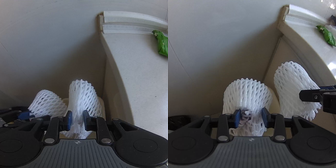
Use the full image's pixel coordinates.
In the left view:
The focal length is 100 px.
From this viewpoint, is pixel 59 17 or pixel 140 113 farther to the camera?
pixel 59 17

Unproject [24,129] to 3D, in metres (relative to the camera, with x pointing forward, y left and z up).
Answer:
(0.064, 0.050, -0.038)

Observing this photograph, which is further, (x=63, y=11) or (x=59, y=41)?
(x=59, y=41)

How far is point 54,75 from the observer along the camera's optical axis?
1.130 feet

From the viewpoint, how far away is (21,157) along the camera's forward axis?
3.2cm

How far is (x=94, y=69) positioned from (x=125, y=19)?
0.20 metres

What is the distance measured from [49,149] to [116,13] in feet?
0.87

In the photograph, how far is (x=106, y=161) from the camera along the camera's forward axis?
0.04 metres

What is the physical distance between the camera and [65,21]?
0.615 ft

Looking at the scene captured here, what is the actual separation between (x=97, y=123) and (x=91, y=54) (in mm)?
239

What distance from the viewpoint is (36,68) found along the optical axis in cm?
30.0

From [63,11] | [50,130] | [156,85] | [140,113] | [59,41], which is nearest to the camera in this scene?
[50,130]

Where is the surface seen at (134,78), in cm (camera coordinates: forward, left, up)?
(15.7, -9.0, 1.1)

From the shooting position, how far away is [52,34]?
0.688 feet

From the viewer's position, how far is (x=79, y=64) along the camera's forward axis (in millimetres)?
312

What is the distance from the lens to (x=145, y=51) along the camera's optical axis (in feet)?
0.64

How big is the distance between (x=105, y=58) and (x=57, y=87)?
0.781 ft
